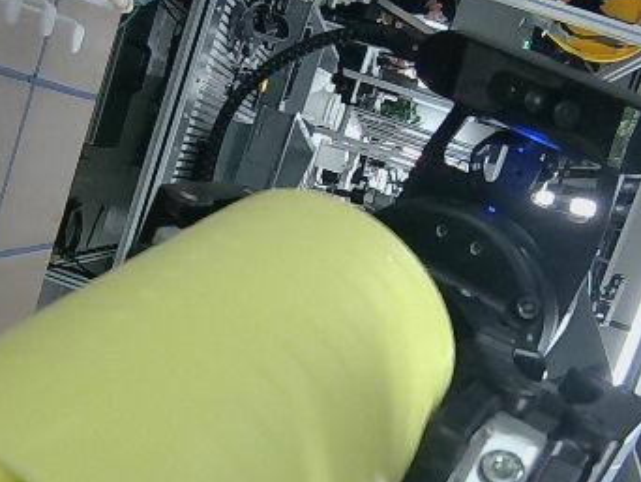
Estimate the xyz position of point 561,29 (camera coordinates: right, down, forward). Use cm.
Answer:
(51.0, -44.9, 188.5)

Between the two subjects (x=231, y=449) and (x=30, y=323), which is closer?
(x=231, y=449)

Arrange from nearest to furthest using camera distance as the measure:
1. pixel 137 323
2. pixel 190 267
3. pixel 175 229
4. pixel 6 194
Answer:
pixel 137 323
pixel 190 267
pixel 175 229
pixel 6 194

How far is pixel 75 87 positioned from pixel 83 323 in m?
1.17

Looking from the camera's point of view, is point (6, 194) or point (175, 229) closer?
point (175, 229)

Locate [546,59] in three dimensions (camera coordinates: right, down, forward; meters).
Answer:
(0.071, -0.057, 0.280)

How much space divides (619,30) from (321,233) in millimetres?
1717

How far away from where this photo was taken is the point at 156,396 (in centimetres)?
12.8

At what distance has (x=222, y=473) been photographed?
123 millimetres

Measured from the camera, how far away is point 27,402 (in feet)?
0.40

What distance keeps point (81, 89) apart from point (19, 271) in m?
0.28

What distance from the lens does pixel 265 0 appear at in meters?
2.14

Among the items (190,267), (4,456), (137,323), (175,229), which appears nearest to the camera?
(4,456)

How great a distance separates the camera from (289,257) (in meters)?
0.17

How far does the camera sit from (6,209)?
1145 millimetres

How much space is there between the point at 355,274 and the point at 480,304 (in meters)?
0.09

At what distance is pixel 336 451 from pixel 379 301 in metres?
0.04

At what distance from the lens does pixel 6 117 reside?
1059 mm

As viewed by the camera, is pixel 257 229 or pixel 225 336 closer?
pixel 225 336

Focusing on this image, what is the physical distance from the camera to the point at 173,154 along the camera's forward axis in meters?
1.90

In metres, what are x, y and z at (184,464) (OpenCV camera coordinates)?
(-0.019, 0.031, 0.120)

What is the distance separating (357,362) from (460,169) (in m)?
0.14

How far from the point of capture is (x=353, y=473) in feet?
0.48
